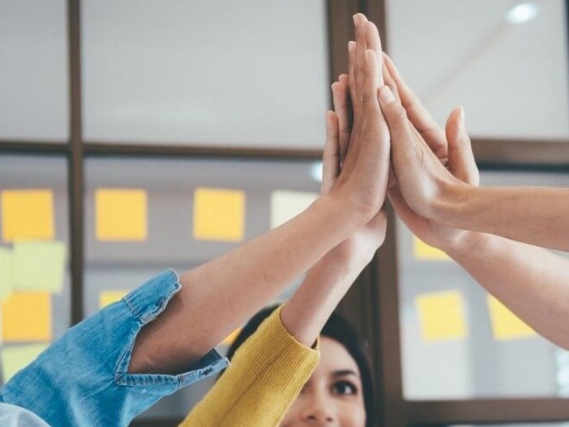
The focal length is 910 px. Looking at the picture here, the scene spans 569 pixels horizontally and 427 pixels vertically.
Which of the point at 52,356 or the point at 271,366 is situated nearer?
the point at 52,356

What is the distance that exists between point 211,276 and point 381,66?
1.56 ft

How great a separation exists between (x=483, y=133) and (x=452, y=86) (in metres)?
0.14

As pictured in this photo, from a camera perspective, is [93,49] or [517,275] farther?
[93,49]

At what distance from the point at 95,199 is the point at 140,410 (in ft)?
2.56

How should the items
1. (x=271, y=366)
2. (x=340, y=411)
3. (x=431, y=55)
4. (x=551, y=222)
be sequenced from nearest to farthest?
(x=551, y=222) → (x=271, y=366) → (x=340, y=411) → (x=431, y=55)

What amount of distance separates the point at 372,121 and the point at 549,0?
41.7 inches

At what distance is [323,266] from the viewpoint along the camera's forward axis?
58.6 inches

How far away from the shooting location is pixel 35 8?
2035 mm

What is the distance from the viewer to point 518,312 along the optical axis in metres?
1.51

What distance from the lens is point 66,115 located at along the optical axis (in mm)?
1992

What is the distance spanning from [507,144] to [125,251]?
873 millimetres

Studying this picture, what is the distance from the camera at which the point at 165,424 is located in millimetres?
1896

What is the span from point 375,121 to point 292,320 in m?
0.35

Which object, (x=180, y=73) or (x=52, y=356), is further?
(x=180, y=73)

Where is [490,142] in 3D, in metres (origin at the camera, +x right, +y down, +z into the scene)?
(0.46, -0.16, 2.04)

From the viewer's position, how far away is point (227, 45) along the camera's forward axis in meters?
2.09

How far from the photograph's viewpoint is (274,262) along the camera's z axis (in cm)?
130

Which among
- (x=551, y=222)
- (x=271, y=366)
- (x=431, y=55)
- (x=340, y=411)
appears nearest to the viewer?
(x=551, y=222)

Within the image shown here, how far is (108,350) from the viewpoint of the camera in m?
1.20

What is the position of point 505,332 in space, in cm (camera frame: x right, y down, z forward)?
(51, 28, 207)

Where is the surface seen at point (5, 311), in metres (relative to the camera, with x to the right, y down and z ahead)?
(-0.56, 0.20, 1.90)

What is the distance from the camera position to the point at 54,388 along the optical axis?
120 cm
